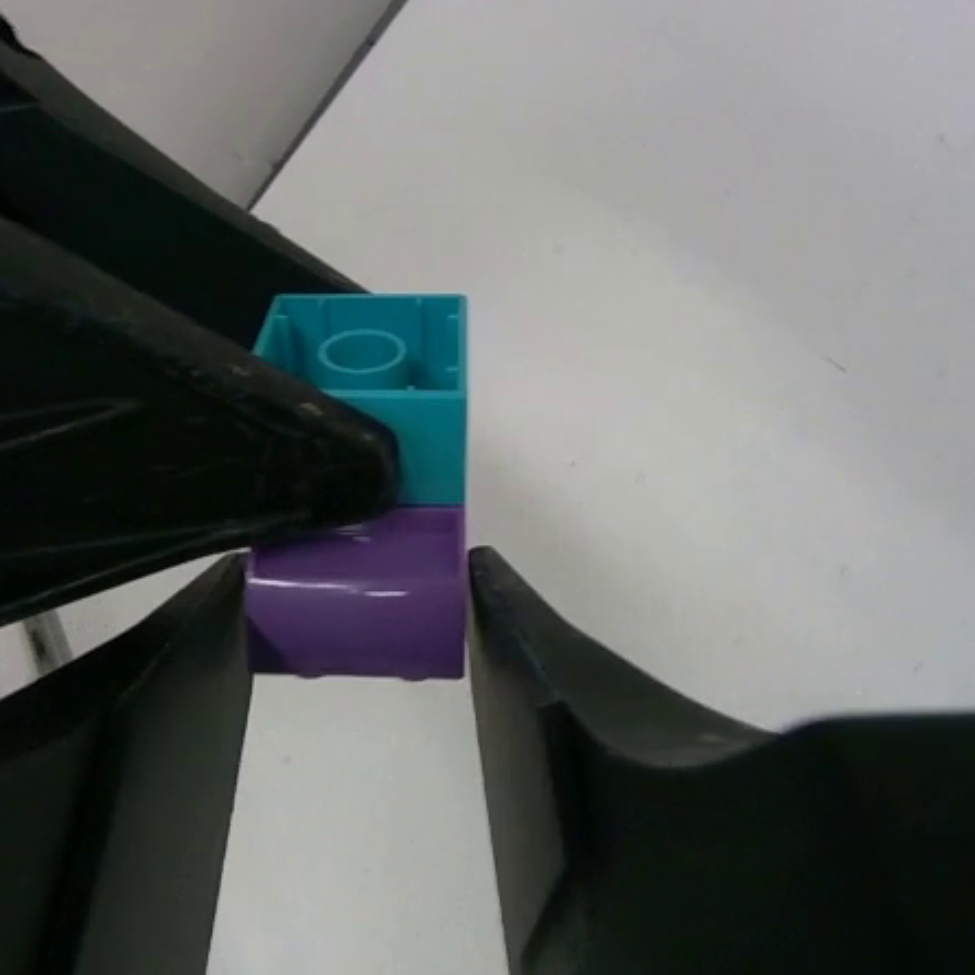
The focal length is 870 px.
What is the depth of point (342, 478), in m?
0.117
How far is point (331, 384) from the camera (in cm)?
12.6
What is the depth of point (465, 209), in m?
0.485
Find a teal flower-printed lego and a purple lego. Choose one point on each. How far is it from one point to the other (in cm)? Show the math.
Teal flower-printed lego: at (380, 351), depth ≈ 13.2 cm
Purple lego: at (356, 601), depth ≈ 12.2 cm
Offset across the image ≈ 3.6 cm
Depth offset = 13.2 − 12.2 = 1.0 cm
Total distance = √(offset across the image² + depth offset²) = √(3.6² + 1.0²) = 3.7 cm
